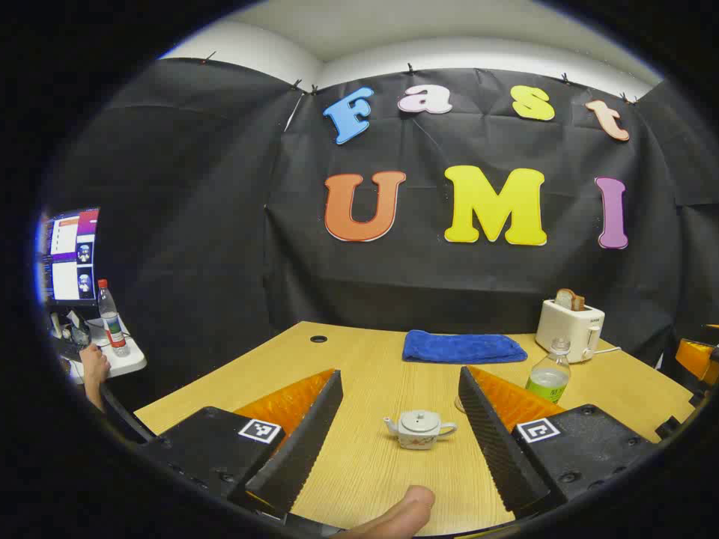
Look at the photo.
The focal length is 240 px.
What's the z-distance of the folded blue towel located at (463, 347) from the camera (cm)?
56.7 cm.

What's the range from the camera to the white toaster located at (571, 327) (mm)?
394 mm.

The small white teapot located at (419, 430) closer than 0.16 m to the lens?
No.

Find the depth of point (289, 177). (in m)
0.929 m.

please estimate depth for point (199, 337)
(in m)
0.701 m.

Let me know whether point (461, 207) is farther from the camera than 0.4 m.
Yes.

